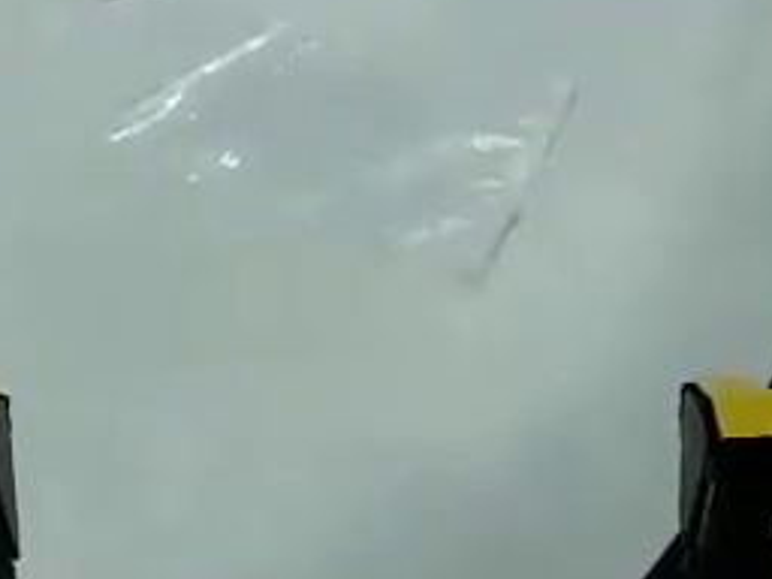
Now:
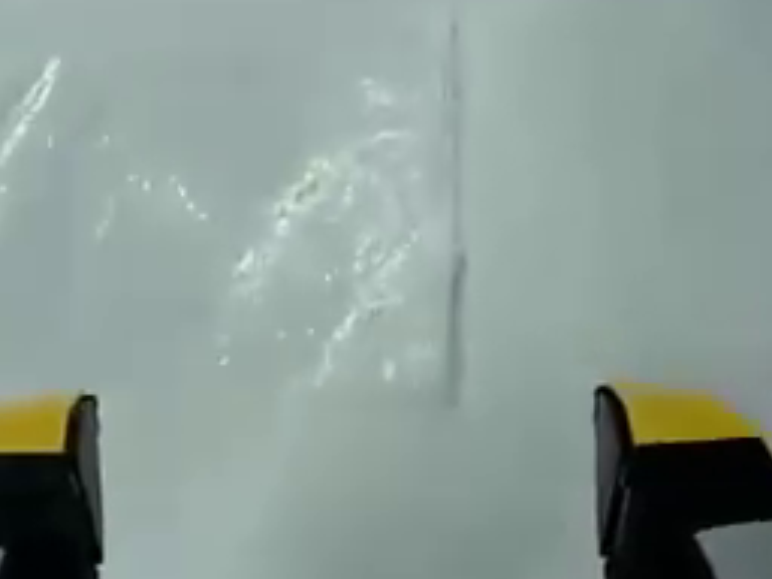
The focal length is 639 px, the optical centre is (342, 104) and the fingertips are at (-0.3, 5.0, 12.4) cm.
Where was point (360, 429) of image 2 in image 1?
[395, 308]
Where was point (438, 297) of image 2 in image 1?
[488, 237]
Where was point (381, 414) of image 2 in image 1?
[414, 296]
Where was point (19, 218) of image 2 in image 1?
[185, 123]
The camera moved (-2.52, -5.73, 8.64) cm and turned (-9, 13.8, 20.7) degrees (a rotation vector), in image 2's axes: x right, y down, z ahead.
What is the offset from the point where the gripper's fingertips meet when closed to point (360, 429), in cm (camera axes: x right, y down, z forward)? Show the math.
Match in image 1: (395, 308)
Lens distortion: too large to triangulate
Depth by eye ≈ 16.9 cm
Right of the camera ≈ 0.5 cm
Down from the camera ≈ 9.5 cm
From the fingertips = (right, down, depth) - fingertips = (0.5, 9.5, 16.9) - (-0.3, 5.0, 12.4) = (0.8, 4.5, 4.5) cm
If I closed now, would that point be between the fingertips? no
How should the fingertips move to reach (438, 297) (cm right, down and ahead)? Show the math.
Match in image 1: (488, 237)
Lens distortion: small
Without the rotation = (488, 237) rotated by (9, -13.8, -20.7) degrees = (352, 104)
Parallax in y = 104 - 297 = -193 px
Pixels from centre = 104 - 104 = 0 px
Depth = (focal length · move down - pixels from centre · move ahead) / parallax = (639 · (-5.73) - 0 · 8.64) / (-193) = (-3661.47 - 0) / (-193) = -3661.47 / (-193) = 19.0 cm
Right of the camera ≈ 3.0 cm
Down from the camera ≈ 6.0 cm
From the fingertips = (right, down, depth) - fingertips = (3.0, 6.0, 19.0) - (-0.3, 5.0, 12.4) = (3.3, 1.0, 6.6) cm
If I closed now, would that point be between the fingertips? no
